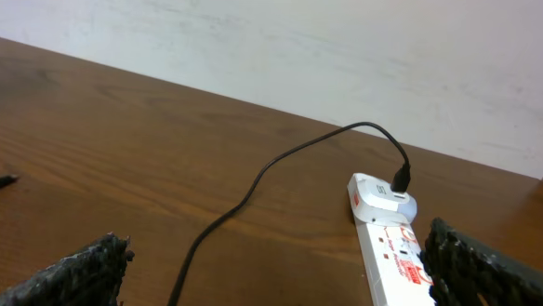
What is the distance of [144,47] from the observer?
58.1 cm

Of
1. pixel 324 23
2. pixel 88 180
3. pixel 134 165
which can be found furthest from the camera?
pixel 324 23

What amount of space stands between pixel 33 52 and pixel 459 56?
807 mm

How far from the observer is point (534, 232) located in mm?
443

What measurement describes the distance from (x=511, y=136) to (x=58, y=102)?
2.688 feet

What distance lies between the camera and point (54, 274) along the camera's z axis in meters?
0.069

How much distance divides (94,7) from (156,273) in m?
0.531

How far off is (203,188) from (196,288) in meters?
0.133

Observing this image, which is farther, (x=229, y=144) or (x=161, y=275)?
(x=229, y=144)

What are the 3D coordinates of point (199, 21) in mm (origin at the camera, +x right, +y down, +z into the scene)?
(-132, -241, 548)

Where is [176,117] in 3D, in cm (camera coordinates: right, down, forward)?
(-15.7, -5.8, 49.3)

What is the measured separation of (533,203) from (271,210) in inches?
18.86

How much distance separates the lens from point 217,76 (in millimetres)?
599

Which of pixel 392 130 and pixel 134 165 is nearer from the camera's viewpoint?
pixel 134 165

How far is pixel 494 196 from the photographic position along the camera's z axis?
0.507 m

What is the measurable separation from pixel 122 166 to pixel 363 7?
0.456 metres

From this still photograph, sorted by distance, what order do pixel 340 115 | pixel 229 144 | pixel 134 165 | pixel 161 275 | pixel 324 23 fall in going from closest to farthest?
pixel 161 275
pixel 134 165
pixel 229 144
pixel 324 23
pixel 340 115

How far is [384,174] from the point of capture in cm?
48.8

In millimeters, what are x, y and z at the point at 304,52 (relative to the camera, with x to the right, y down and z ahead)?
(62, -188, 561)

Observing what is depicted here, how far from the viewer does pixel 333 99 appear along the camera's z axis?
1.980ft

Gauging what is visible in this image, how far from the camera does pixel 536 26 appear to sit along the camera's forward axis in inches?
19.82

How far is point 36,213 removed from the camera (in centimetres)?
28.1

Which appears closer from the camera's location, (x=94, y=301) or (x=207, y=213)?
(x=94, y=301)
